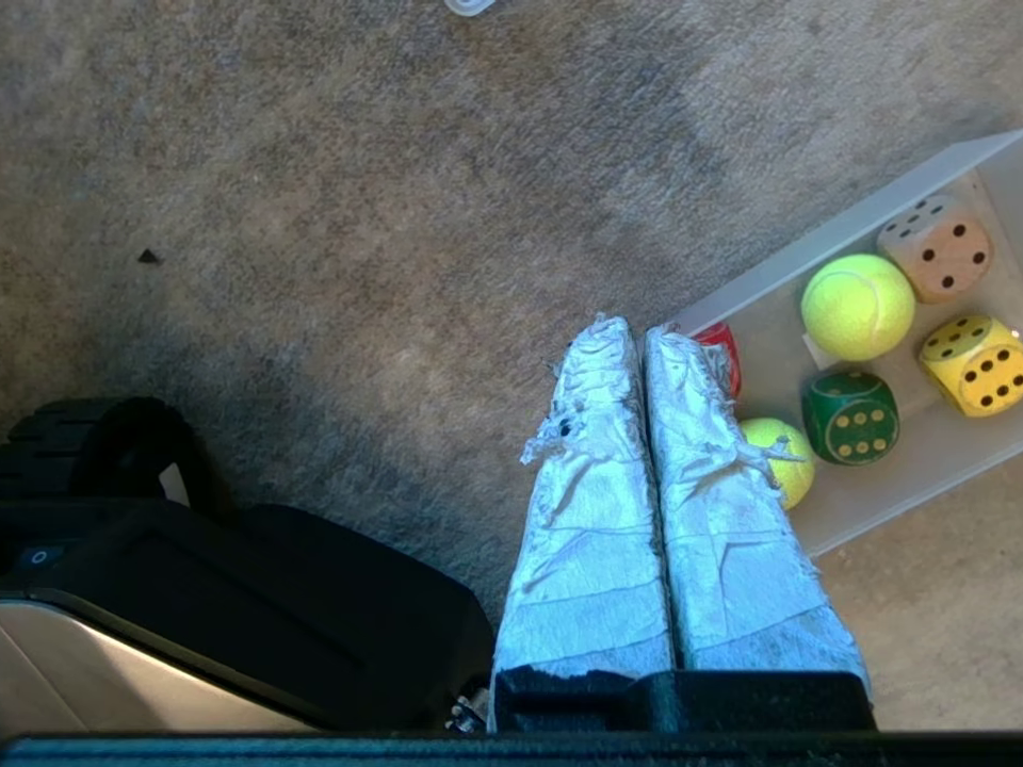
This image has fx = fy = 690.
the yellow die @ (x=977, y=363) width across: 5.2cm
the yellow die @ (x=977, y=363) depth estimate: 41.7cm
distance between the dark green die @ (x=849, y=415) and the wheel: 45.9cm
